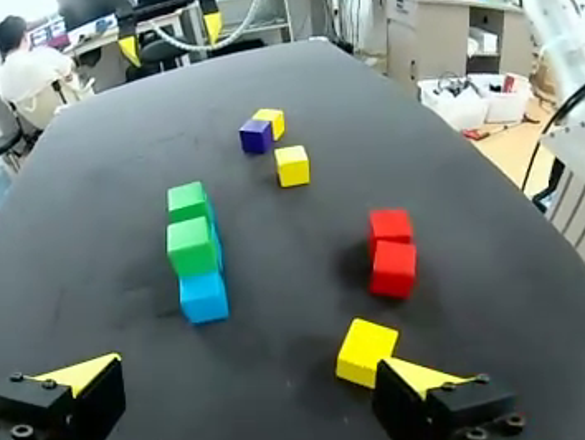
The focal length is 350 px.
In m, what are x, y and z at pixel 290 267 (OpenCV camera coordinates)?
(-0.002, 0.039, 0.289)

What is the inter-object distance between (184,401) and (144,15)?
444mm

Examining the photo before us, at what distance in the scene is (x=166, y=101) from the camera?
0.591 meters

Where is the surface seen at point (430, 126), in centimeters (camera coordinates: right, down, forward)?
(19.3, -12.8, 44.3)

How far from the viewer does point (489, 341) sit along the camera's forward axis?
22.0cm

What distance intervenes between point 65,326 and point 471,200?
1.360 feet

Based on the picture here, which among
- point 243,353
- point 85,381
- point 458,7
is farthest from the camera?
point 458,7

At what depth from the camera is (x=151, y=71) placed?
2.011 meters

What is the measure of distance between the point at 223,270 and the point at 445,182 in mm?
250

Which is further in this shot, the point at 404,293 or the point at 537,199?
the point at 537,199

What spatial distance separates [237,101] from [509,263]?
1.513 ft

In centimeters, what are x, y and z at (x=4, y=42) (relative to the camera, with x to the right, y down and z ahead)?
(-157.5, -105.2, 126.3)

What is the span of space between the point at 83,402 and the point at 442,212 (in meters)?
0.329

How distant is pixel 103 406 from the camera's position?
8.2cm

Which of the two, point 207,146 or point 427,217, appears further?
point 207,146

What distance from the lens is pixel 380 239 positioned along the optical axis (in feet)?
0.874

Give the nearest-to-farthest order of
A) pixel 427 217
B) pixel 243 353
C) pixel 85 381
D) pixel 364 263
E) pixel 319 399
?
pixel 85 381 < pixel 319 399 < pixel 243 353 < pixel 364 263 < pixel 427 217

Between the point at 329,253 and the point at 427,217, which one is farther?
the point at 427,217

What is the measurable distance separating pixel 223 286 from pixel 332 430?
144 millimetres

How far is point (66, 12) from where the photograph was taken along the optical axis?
6.434 feet

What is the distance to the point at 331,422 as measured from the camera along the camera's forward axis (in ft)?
0.632

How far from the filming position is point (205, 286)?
0.242m

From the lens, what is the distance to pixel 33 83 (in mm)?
1469
